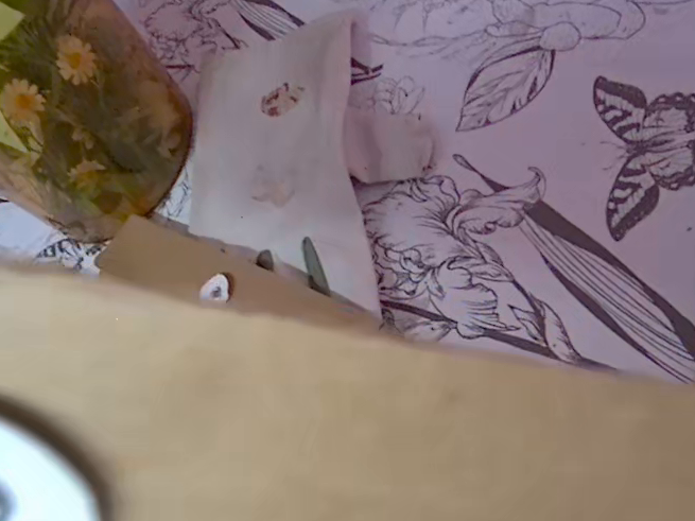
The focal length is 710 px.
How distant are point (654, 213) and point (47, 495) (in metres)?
0.373

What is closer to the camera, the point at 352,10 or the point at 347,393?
the point at 347,393

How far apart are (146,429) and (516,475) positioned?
0.032 m

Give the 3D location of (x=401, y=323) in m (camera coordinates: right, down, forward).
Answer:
(0.030, 0.035, 0.413)

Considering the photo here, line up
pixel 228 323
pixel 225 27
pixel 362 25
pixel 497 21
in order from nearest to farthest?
1. pixel 228 323
2. pixel 497 21
3. pixel 362 25
4. pixel 225 27

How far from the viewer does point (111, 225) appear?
0.531m

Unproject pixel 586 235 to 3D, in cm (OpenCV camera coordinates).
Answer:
(12.5, -1.0, 39.3)

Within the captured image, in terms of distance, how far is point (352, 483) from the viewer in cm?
6.2

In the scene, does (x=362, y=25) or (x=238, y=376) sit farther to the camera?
(x=362, y=25)

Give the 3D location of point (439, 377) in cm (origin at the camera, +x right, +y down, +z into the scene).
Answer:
(0.7, 0.9, 5.6)

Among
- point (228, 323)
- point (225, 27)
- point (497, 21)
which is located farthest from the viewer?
point (225, 27)

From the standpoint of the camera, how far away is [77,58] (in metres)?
0.458

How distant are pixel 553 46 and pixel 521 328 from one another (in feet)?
0.554

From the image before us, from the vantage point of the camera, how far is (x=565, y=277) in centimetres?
38.6

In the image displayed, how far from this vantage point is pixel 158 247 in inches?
19.50

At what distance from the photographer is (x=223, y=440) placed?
0.197 feet

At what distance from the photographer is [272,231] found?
1.543 feet

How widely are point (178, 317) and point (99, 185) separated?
1.573ft

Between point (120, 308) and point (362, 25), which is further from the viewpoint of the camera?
point (362, 25)

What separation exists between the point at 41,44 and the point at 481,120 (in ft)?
0.887

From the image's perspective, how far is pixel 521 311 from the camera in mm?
387

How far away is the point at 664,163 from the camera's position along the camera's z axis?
1.288ft

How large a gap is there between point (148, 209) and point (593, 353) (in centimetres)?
33.2
